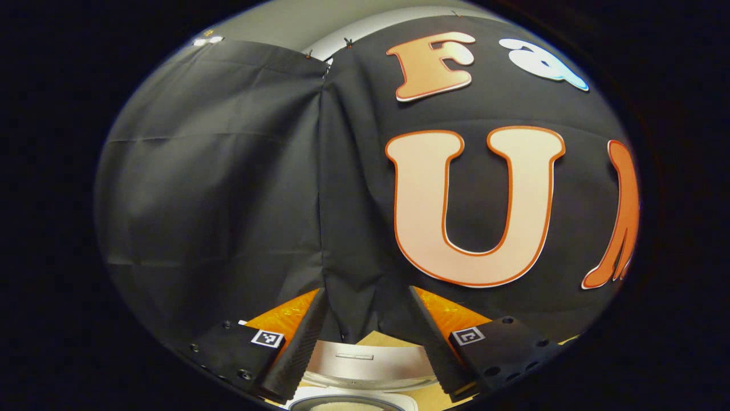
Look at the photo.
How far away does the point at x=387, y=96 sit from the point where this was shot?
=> That's 0.373 m.
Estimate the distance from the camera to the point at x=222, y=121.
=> Somewhere near 0.346 m.
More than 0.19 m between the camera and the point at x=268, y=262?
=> yes
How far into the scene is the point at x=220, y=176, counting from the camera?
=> The depth is 0.361 m.
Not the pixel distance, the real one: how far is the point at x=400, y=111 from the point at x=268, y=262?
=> About 0.564 m.
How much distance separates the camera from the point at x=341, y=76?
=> That's 0.522 m.
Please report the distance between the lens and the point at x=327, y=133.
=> Roughly 0.549 m from the viewpoint.
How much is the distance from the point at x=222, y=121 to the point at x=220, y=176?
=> I get 0.190 m.
